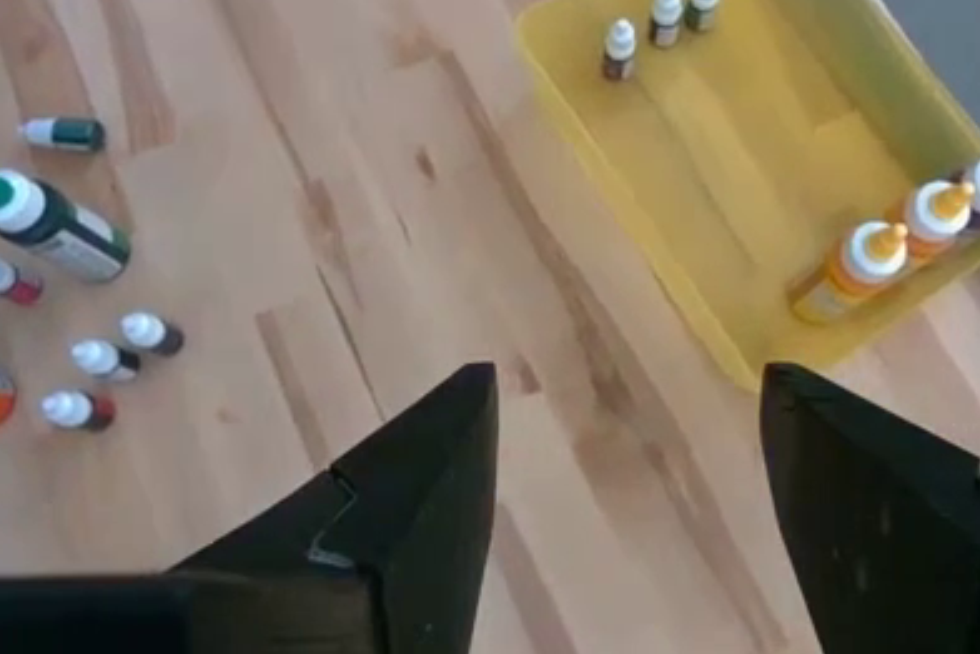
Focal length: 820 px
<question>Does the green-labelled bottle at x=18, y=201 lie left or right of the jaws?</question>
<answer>Left</answer>
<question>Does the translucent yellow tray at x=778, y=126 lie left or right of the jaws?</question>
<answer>Right</answer>
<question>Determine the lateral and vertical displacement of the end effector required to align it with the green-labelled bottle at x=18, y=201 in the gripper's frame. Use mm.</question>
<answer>277 mm left, 52 mm down</answer>
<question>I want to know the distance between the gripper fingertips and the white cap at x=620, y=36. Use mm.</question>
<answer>About 403 mm</answer>
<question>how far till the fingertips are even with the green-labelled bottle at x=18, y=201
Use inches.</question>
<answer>About 11.0 in</answer>
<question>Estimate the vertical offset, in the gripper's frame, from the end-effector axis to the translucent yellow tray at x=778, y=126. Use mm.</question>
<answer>42 mm down</answer>
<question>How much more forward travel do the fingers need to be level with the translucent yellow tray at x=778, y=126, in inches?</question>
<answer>About 16.3 in</answer>
